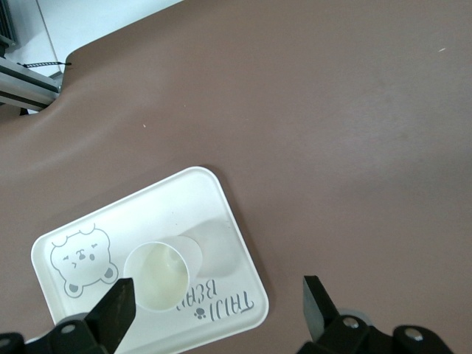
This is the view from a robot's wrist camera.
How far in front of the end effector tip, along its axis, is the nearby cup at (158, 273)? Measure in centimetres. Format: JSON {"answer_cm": 21.5}
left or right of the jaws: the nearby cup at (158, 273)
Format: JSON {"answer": "left"}
